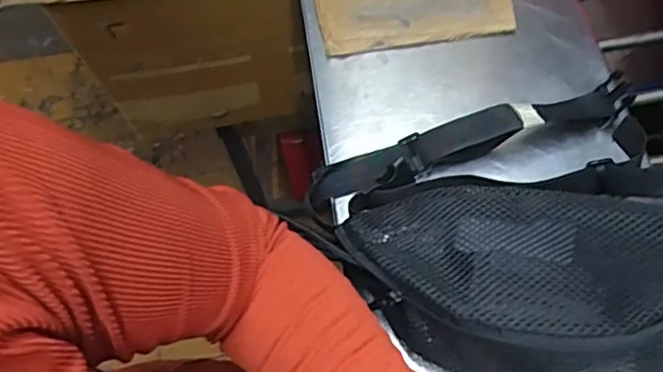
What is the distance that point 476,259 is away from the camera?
35.3 cm

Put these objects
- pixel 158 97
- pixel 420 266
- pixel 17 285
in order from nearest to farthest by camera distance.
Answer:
1. pixel 17 285
2. pixel 420 266
3. pixel 158 97

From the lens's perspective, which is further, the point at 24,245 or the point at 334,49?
the point at 334,49

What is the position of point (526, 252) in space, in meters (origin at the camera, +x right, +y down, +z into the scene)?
(0.111, 0.038, 0.349)

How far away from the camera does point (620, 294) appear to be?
32.5 centimetres

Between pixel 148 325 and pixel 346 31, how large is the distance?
34.3 centimetres

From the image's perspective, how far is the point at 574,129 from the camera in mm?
468

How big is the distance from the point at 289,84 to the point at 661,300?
64.8 centimetres

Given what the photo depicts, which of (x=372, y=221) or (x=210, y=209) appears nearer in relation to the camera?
(x=210, y=209)

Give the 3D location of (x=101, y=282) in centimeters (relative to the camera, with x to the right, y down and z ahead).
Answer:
(-7.4, 3.1, 20.9)

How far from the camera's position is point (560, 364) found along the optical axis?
0.321m

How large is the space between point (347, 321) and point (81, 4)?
1.786 feet

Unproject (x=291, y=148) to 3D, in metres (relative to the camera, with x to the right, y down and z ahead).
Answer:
(-0.067, -0.066, 1.090)

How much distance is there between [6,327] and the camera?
0.544 feet

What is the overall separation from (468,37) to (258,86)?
420mm

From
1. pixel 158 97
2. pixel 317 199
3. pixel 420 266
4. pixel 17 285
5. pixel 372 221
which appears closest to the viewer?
pixel 17 285

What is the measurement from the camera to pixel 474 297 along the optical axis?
0.335 metres

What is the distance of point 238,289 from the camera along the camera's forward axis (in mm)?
320

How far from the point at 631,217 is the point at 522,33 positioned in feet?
0.723

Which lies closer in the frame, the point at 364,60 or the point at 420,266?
the point at 420,266

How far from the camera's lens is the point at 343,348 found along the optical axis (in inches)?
12.42

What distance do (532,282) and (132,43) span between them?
1.990 feet

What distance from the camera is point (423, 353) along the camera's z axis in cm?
37.8
